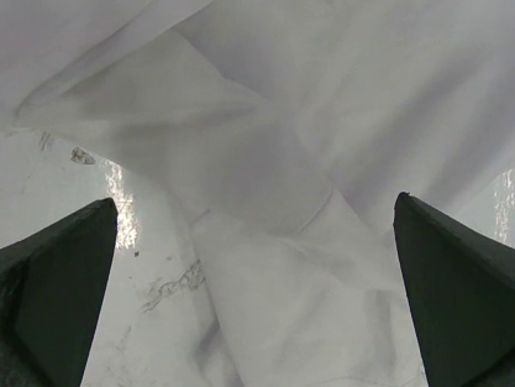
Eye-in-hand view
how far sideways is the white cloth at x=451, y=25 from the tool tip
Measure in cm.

right by 8.9

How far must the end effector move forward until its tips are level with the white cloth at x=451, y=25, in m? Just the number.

0.102

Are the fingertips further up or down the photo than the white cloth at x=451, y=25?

down

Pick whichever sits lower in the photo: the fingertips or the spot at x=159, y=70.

the fingertips

